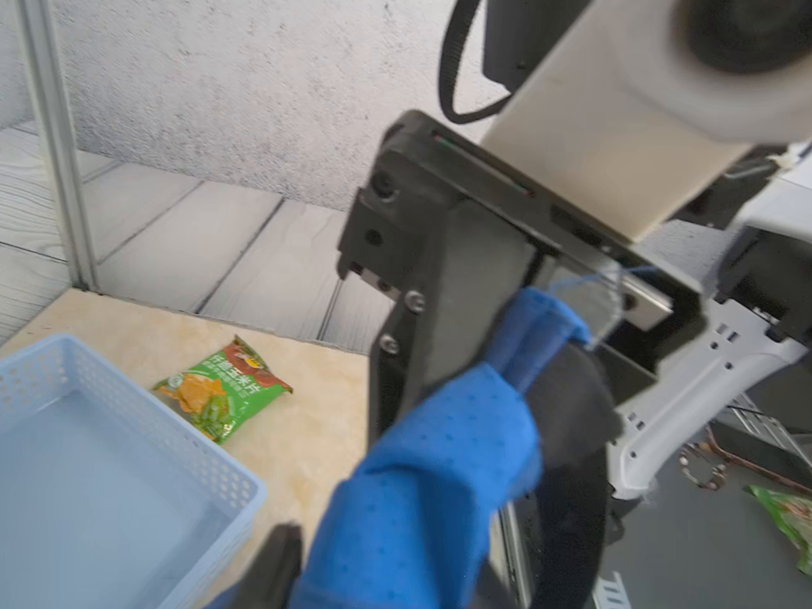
> What's the left-right, up-down, front-back correction to get the jaws on the blue cloth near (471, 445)?
1.8 cm right, 3.6 cm up, 1.1 cm back
